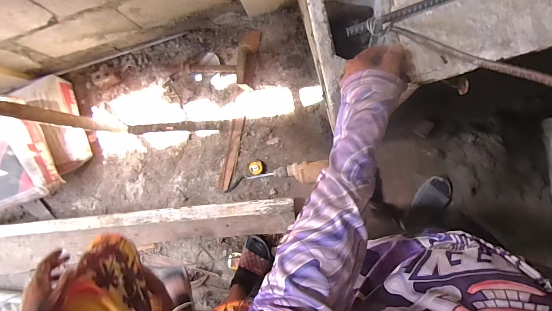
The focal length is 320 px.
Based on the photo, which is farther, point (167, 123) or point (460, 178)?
point (167, 123)

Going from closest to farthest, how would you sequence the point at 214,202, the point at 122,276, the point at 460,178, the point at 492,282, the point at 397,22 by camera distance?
the point at 492,282
the point at 397,22
the point at 122,276
the point at 460,178
the point at 214,202

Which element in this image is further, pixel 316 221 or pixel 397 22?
pixel 397 22

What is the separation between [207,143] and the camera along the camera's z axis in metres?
1.272

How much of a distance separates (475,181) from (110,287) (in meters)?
1.128

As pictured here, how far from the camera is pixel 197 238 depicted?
126.5 cm

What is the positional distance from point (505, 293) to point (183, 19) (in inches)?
49.84

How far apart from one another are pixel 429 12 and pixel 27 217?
64.22 inches

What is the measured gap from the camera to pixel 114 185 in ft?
4.308

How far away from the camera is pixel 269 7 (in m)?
1.229

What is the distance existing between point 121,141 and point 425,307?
129.5 centimetres

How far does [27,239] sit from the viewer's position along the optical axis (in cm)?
129.4

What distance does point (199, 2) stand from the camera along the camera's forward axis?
1.135 meters

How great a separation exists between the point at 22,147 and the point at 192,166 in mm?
581

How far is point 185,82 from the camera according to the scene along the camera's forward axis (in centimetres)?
128.8

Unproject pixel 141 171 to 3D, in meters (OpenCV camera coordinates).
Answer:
(-0.548, 0.068, 1.308)

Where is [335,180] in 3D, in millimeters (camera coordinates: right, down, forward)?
(59, 25, 313)

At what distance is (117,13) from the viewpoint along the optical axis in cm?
107.8

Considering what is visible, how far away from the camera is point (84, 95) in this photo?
4.352ft

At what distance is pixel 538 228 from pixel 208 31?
4.682 feet

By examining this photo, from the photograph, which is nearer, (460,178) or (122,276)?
(122,276)

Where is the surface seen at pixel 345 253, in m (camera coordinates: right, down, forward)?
(0.065, 0.091, 0.291)

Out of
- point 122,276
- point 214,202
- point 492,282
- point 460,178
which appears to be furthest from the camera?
point 214,202
